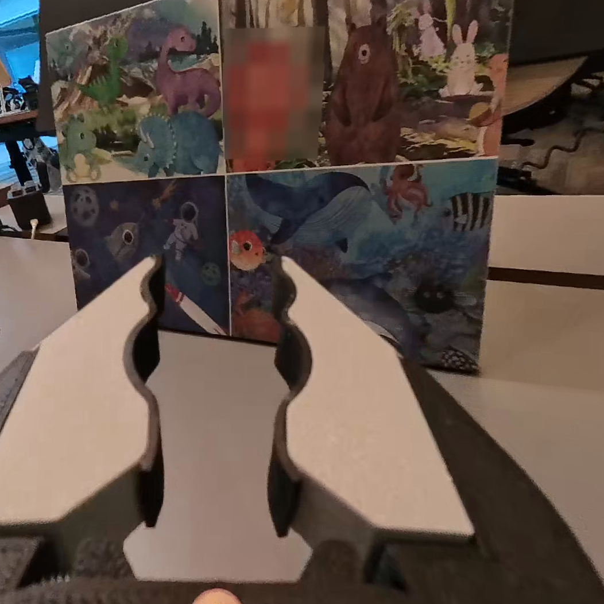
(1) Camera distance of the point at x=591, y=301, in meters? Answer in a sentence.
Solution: From where the picture was taken, the point at x=591, y=301 is about 0.322 m away.
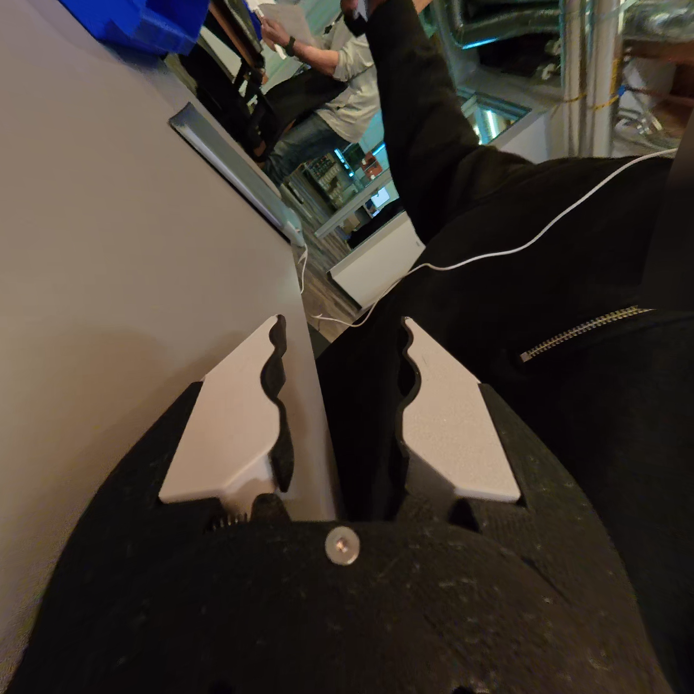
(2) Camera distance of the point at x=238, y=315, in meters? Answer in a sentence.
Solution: From where the picture was taken, the point at x=238, y=315 is about 0.225 m away.
